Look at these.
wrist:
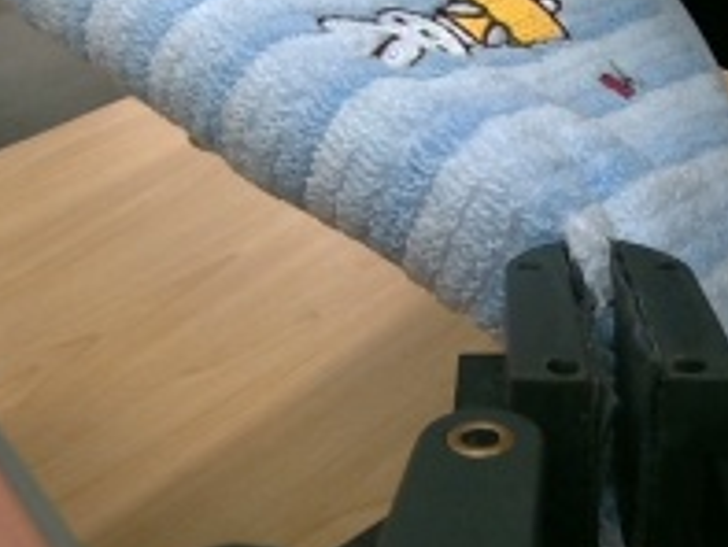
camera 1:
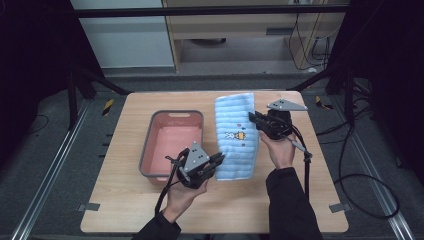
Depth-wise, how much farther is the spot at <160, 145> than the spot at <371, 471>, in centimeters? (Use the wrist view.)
Taking the spot at <371, 471> as the reference, the spot at <160, 145> is farther away by 19.2 cm.

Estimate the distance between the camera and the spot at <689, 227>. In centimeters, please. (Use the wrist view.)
The spot at <689, 227> sits 14.9 cm from the camera.

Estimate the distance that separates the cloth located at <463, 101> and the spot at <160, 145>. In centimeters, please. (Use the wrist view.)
Going straight from the cloth located at <463, 101> to the spot at <160, 145> covers 38.5 cm.

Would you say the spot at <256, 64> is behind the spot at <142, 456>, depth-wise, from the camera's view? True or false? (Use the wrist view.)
false

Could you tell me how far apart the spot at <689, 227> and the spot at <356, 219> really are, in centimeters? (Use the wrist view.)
Between the spot at <689, 227> and the spot at <356, 219>, the distance is 6.7 cm.

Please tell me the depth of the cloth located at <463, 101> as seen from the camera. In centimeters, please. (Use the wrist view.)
The range from the camera to the cloth located at <463, 101> is 13.3 cm.

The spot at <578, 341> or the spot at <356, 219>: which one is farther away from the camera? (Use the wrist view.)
Given the spot at <578, 341> and the spot at <356, 219>, the farther one from the lens is the spot at <356, 219>.

